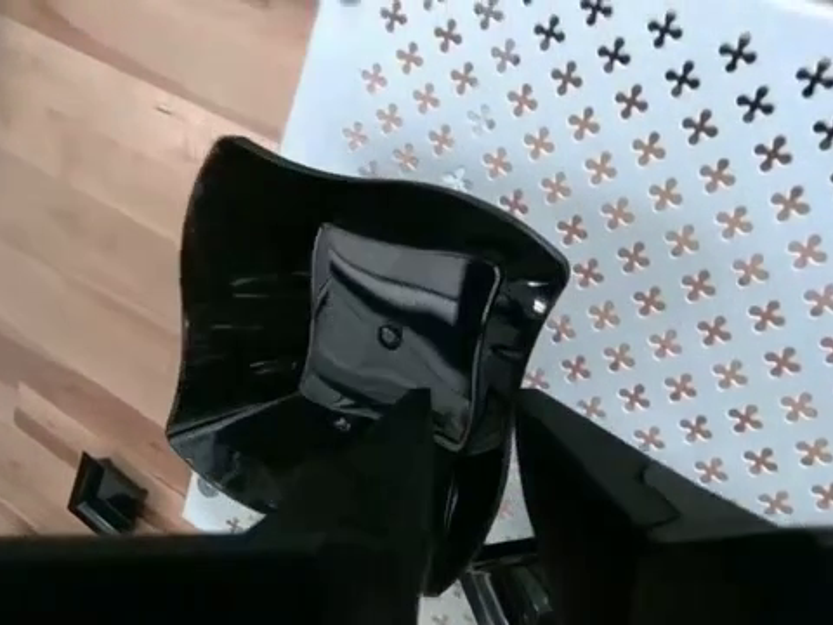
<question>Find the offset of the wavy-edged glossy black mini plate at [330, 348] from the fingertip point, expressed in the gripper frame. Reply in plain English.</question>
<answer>I'd say 1.3 in to the left, 0.0 in up and 1.1 in forward.</answer>
